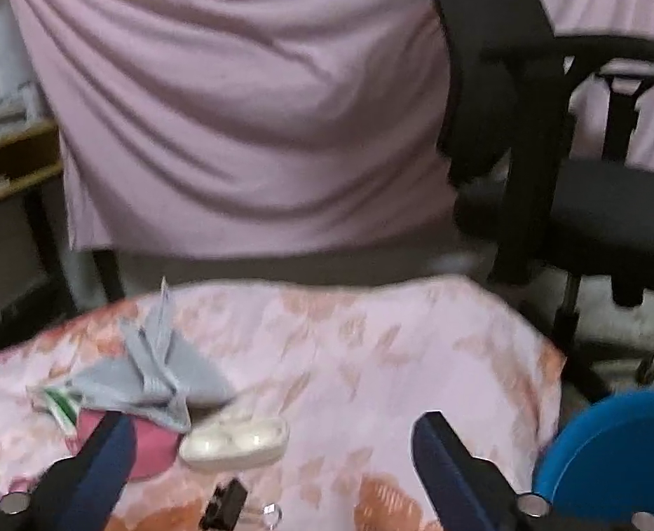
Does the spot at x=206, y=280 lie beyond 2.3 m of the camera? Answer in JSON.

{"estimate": false}

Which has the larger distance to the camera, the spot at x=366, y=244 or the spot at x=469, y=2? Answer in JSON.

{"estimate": "spot at x=366, y=244"}

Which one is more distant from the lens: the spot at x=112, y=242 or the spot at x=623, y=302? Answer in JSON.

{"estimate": "spot at x=112, y=242"}

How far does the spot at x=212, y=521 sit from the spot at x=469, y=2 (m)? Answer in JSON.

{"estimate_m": 0.648}

